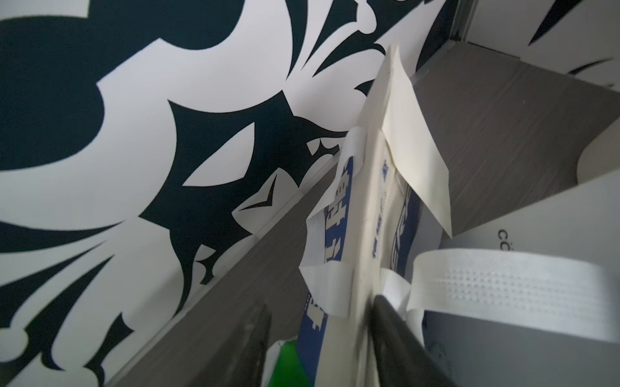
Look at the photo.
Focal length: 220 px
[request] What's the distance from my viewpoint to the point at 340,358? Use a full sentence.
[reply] The distance between the lens and the point at 340,358 is 0.078 meters.
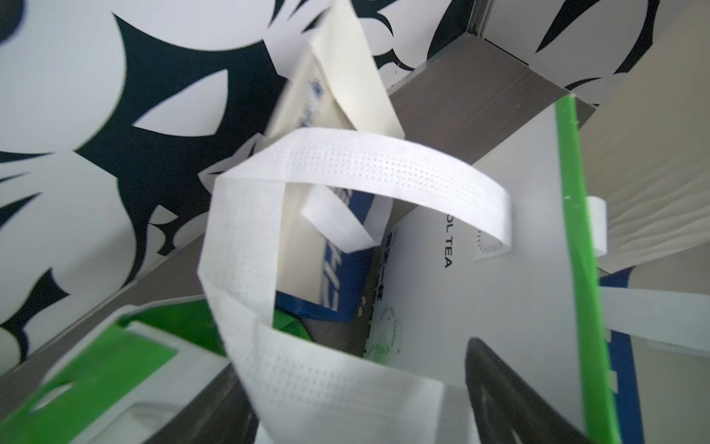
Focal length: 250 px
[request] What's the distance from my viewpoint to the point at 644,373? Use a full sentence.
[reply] The distance between the lens and the point at 644,373 is 0.138 meters.
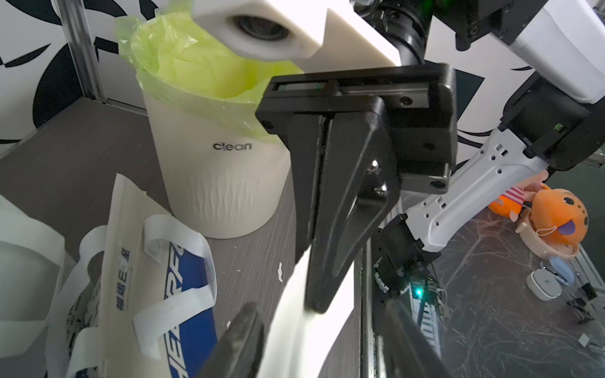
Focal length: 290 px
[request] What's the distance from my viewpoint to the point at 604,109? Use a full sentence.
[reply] The distance between the lens and the point at 604,109 is 0.278 meters.
